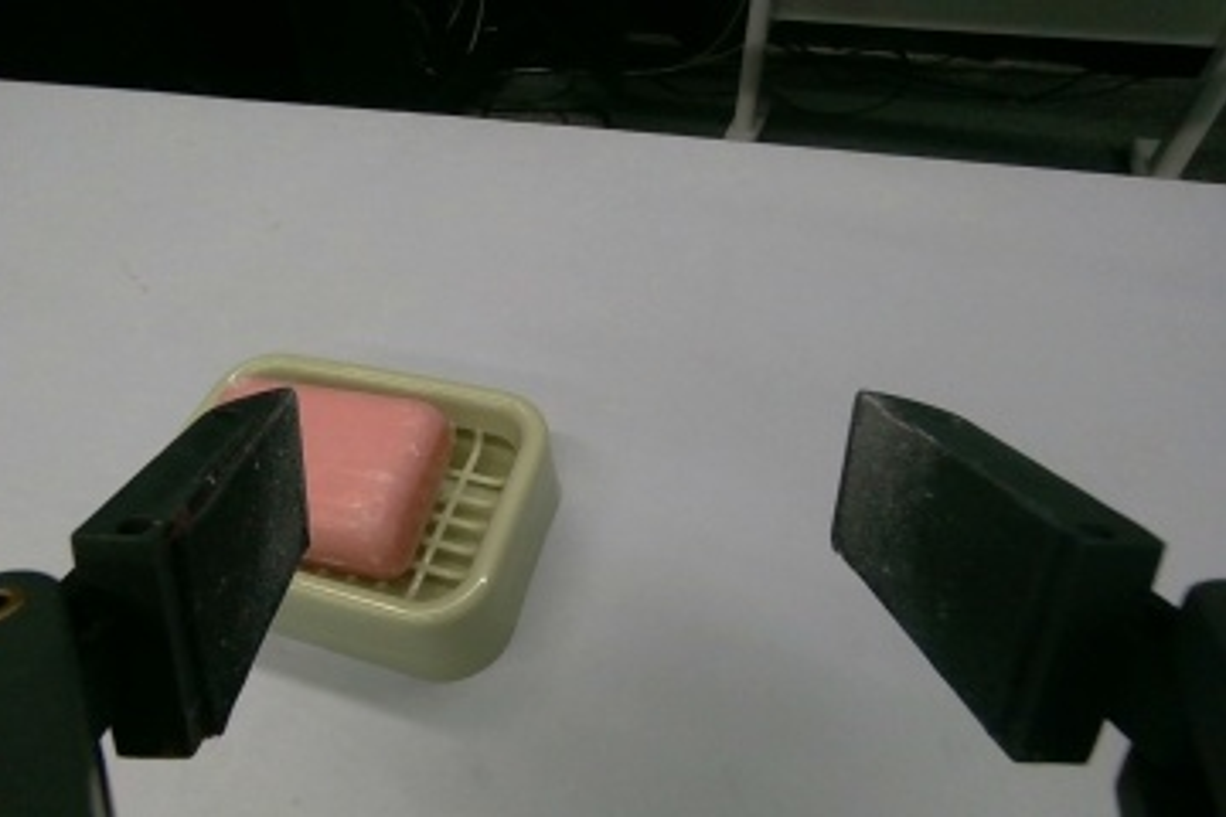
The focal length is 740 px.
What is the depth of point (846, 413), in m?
0.260
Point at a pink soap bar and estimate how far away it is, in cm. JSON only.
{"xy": [372, 434], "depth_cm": 21.7}
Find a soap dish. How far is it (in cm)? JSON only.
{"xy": [423, 621], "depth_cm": 19.2}
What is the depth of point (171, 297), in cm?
35.1
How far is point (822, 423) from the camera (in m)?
0.258
